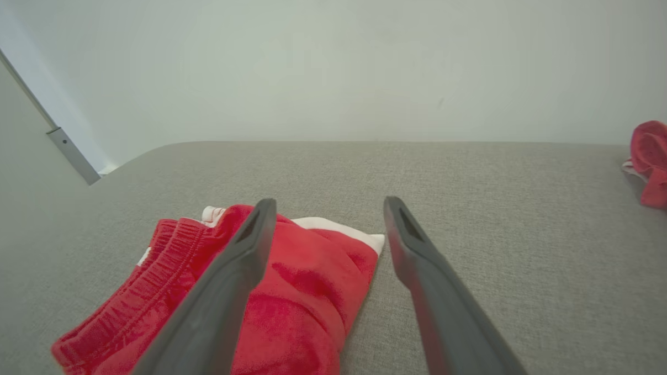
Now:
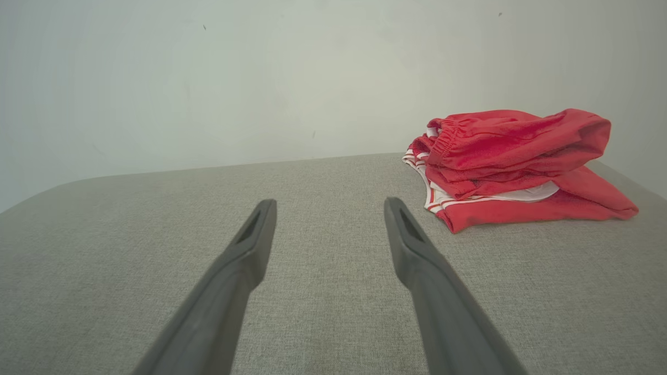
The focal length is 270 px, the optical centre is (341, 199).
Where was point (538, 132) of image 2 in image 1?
out of view
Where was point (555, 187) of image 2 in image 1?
out of view
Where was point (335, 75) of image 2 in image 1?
[490, 30]
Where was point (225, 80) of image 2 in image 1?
[337, 45]
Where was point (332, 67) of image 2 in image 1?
[487, 18]
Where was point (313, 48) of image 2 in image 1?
out of view
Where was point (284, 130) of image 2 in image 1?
[405, 107]
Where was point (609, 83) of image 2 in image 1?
out of view
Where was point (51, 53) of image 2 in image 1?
[159, 24]
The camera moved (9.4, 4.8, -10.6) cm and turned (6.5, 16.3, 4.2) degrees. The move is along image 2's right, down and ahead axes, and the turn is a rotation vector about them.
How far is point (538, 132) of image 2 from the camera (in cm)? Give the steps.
Match in image 1: out of view, so can't triangulate
Estimated depth ~ 27.4 cm
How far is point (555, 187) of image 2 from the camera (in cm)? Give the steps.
Match in image 1: out of view, so can't triangulate
Estimated depth ~ 27.2 cm
